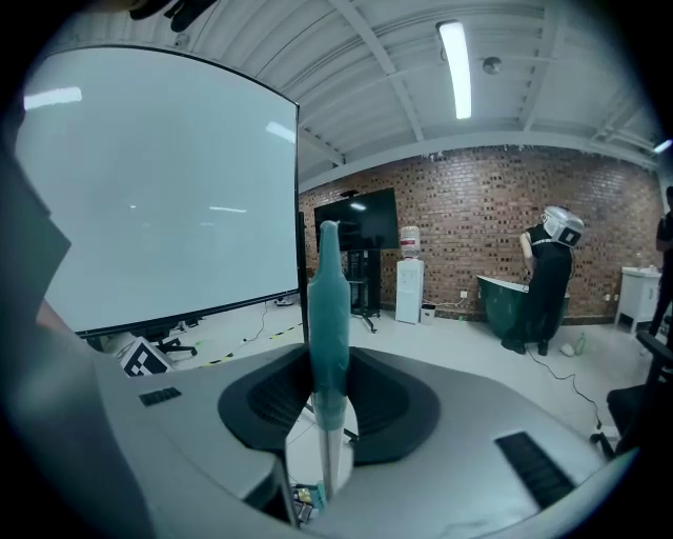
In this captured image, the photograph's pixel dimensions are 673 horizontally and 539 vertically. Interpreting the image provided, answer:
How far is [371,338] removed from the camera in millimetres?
1620

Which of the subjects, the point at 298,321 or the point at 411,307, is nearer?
the point at 411,307

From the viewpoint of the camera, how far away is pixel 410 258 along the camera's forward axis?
187.5 centimetres

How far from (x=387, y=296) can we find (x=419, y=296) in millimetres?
629

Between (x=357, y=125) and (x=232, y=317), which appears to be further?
(x=232, y=317)

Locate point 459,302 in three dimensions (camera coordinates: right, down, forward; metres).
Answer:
(1.663, 0.462, 1.758)

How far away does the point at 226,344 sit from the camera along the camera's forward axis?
4.762 feet

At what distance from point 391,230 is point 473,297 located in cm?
143.1

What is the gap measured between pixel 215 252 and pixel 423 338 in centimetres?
188.7

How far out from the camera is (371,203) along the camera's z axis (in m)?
1.698

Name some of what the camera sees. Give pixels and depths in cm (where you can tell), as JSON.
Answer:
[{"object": "red brick wall", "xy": [473, 212], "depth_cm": 153.9}, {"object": "water dispenser", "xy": [408, 287]}, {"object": "dark monitor", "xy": [357, 222], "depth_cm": 184.0}, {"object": "big projection screen", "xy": [158, 200]}]

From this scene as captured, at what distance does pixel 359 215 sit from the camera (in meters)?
1.813

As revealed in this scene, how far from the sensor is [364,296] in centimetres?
213.7

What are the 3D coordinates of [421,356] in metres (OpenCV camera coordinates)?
(0.786, 0.797, 1.212)

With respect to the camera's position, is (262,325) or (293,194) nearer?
(293,194)

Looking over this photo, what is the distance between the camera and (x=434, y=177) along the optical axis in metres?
1.755

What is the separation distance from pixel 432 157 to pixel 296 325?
2970 mm

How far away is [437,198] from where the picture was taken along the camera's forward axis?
1.784 meters
